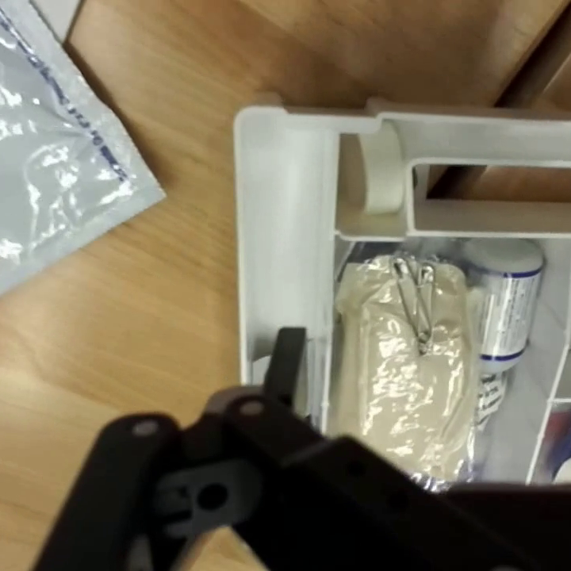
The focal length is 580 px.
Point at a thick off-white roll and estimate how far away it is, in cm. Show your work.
Location: (381, 170)
Opposite edges: (380, 122), (387, 213)
Size in pixels = sqrt((387 - 380)^2 + (213 - 122)^2) = 91 px
Actual size: about 3.0 cm
Depth = focal length * actual size / size in pixels = 580 * 3.0 / 91 = 19.1 cm
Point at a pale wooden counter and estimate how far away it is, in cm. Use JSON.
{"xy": [186, 294], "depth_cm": 25.1}
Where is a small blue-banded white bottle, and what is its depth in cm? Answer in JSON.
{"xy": [509, 305], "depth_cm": 22.7}
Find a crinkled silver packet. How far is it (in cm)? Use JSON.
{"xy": [11, 207], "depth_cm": 21.7}
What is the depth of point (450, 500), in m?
0.091
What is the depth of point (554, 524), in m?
0.087
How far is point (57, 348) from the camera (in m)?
0.257
